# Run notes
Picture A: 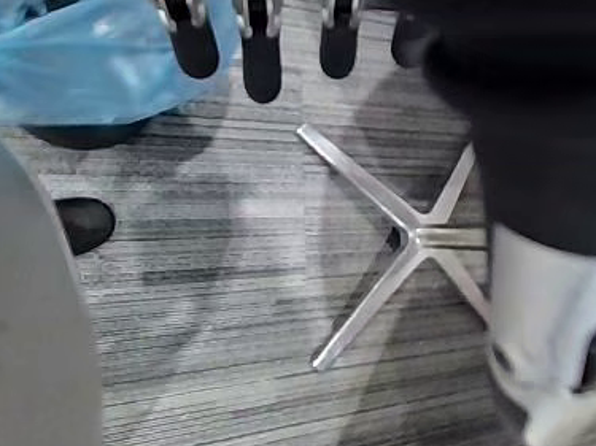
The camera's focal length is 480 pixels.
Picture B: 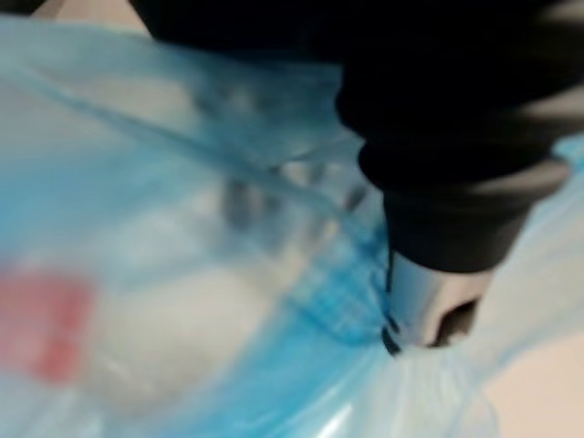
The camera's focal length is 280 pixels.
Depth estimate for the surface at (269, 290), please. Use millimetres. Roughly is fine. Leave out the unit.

145

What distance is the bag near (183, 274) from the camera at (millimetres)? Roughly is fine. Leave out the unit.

146

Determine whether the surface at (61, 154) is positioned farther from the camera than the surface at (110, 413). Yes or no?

Yes.

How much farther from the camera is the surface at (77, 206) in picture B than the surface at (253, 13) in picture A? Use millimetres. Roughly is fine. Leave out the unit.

35

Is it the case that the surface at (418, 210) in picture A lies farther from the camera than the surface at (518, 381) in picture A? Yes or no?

Yes.

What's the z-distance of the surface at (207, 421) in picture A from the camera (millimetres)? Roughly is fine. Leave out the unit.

604

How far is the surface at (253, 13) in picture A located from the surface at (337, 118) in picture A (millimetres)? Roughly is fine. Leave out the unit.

546

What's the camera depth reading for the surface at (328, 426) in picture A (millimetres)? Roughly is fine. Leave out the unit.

665

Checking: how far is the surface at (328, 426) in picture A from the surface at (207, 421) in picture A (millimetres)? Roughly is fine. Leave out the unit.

164

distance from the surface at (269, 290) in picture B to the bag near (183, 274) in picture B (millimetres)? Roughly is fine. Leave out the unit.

46

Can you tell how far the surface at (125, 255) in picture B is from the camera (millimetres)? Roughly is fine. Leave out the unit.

159

